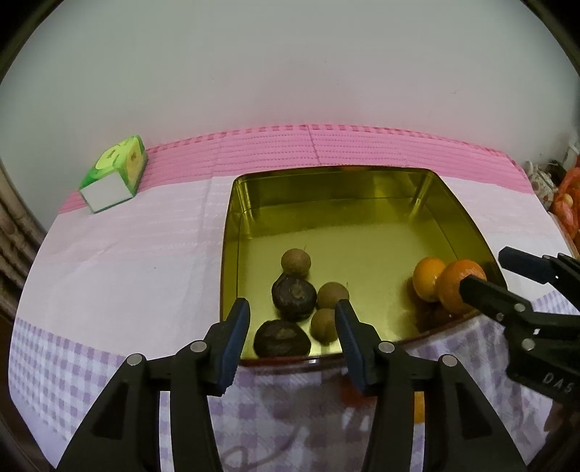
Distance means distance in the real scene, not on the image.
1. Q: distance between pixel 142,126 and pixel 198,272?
0.386 m
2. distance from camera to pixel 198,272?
0.205 m
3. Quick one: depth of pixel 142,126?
0.347 m
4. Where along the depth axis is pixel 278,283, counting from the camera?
0.167 m
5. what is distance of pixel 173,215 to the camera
0.257 m
